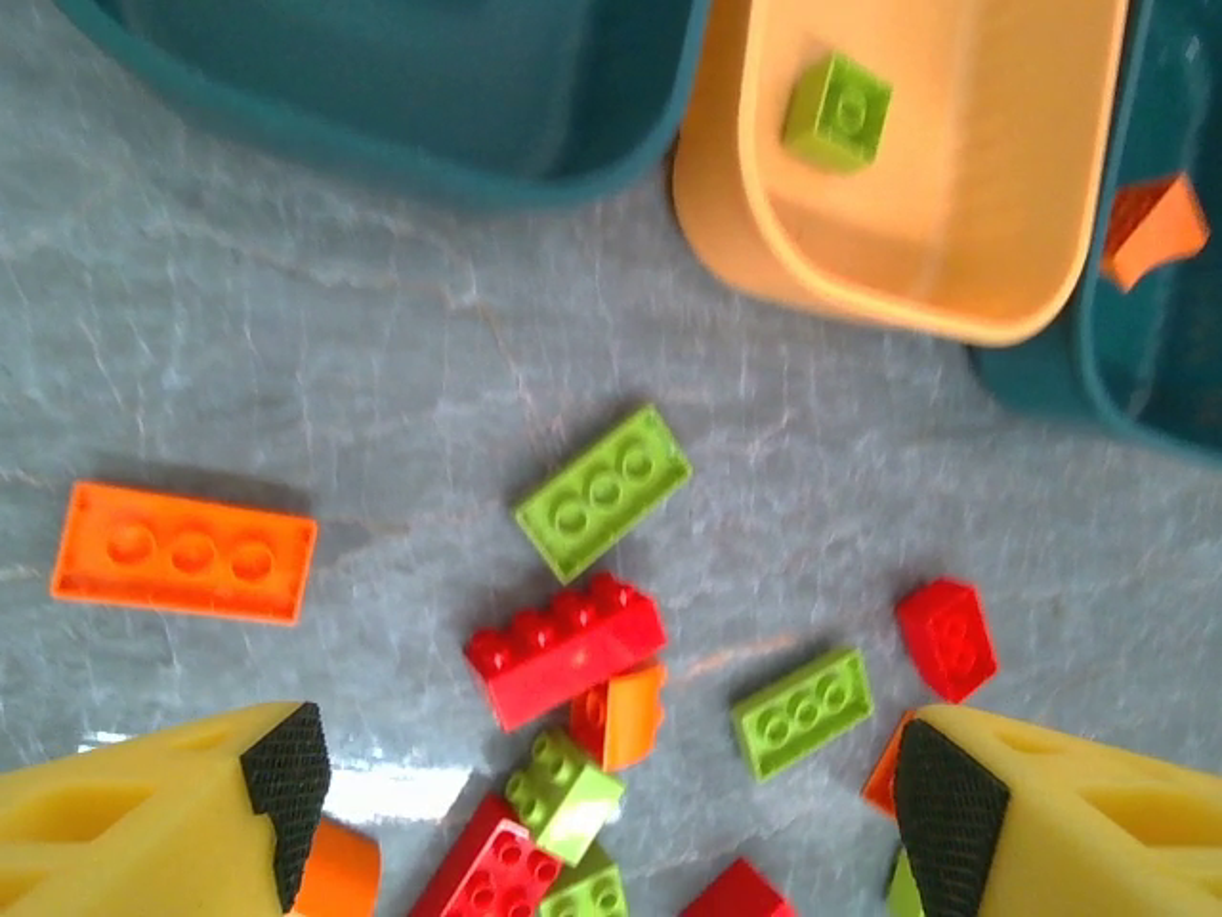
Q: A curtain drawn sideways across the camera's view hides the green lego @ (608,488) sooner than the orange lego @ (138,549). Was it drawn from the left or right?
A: right
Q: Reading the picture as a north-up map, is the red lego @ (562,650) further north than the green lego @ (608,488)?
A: no
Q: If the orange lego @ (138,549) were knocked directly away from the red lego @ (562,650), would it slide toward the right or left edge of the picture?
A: left
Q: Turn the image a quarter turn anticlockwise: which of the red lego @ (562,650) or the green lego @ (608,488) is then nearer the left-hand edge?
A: the green lego
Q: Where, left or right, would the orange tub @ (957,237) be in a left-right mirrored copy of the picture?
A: left
